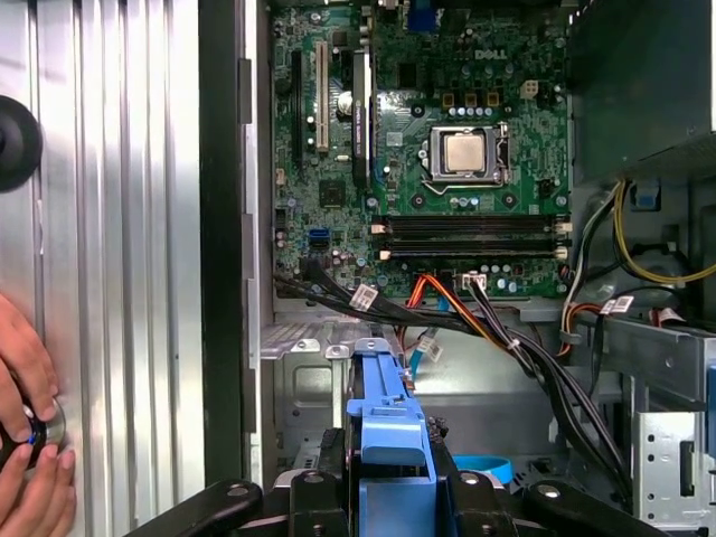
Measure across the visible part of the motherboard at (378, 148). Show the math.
Real span ≈ 24.3 cm
Edges: (274, 150), (567, 147)
Span in pixels = √((567 - 274)² + (150 - 147)²) = 293 px
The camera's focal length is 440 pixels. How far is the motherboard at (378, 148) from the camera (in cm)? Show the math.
Depth = focal length × real span / span in pixels = 440 × 24.3 / 293 = 36.5 cm
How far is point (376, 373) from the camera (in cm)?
19.6
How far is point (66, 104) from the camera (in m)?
0.386
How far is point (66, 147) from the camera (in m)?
0.387
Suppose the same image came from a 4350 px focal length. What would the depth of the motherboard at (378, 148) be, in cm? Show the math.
Depth = focal length × real span / span in pixels = 4350 × 24.3 / 293 = 360.8 cm
